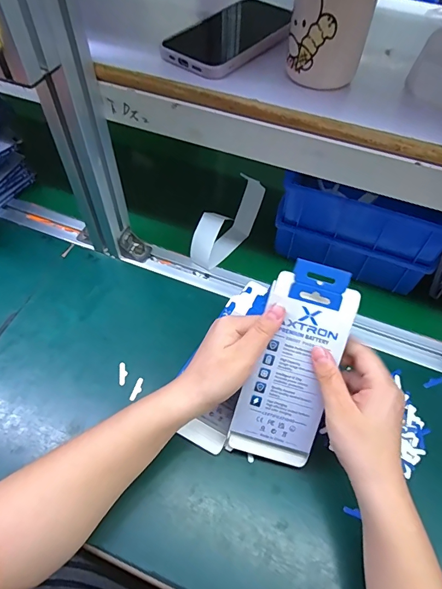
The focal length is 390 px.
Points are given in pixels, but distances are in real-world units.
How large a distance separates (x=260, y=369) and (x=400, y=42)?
0.359 metres

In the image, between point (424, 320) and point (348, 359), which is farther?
point (424, 320)

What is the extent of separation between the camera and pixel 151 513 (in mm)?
363

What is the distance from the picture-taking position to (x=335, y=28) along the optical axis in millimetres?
305

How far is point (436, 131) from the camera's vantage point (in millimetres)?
339

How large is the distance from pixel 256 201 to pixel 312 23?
241 millimetres

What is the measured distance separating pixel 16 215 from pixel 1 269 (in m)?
0.103

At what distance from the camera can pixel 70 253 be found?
536 mm

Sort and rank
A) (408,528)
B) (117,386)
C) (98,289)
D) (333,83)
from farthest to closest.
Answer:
(98,289) → (117,386) → (333,83) → (408,528)

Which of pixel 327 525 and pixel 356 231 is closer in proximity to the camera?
pixel 327 525

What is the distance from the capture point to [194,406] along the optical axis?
0.338 m

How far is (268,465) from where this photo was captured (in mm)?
390

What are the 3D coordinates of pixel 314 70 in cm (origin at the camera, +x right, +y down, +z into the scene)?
(7.9, -19.0, 33.2)

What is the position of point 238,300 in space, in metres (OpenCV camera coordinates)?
(0.022, 0.008, 0.482)

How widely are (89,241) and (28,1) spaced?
0.289 m

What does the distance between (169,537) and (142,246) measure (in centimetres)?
34.5

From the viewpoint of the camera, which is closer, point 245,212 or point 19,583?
point 19,583

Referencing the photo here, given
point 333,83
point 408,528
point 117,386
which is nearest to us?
point 408,528

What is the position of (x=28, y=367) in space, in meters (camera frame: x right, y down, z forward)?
(-0.216, 0.083, 0.438)

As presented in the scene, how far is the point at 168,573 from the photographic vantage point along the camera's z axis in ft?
1.111

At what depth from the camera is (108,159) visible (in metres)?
0.437

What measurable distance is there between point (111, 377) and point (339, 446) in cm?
25.1

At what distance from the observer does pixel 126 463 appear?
1.068ft
